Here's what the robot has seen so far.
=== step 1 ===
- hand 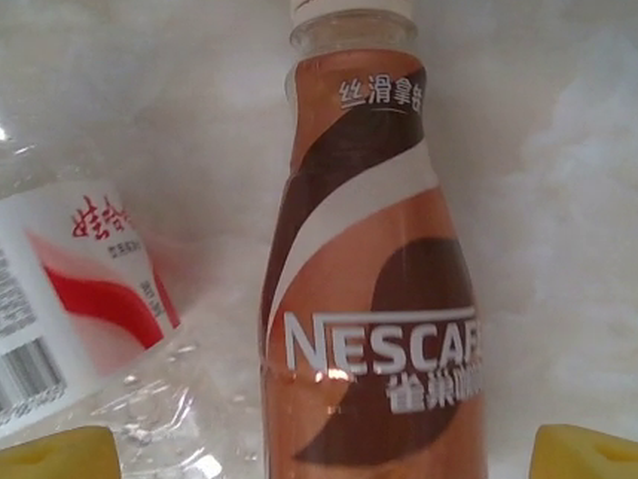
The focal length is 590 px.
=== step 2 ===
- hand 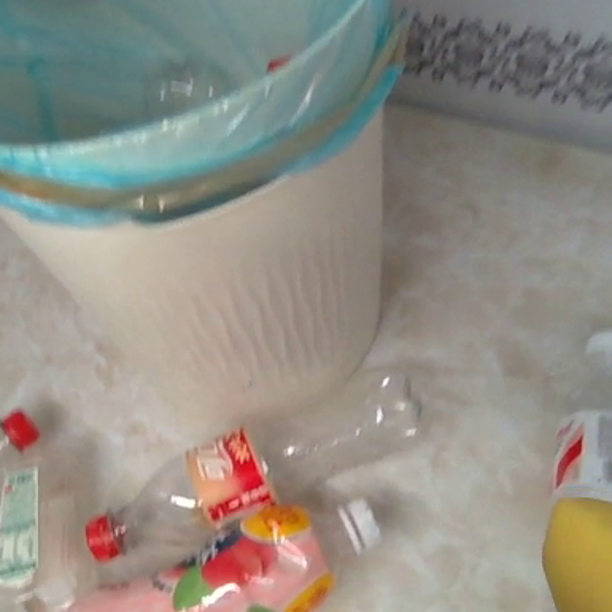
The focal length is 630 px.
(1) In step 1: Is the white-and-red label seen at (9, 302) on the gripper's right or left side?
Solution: left
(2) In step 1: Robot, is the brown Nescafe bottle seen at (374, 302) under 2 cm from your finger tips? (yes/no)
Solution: No
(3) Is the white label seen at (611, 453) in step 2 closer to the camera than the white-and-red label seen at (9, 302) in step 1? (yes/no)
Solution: No
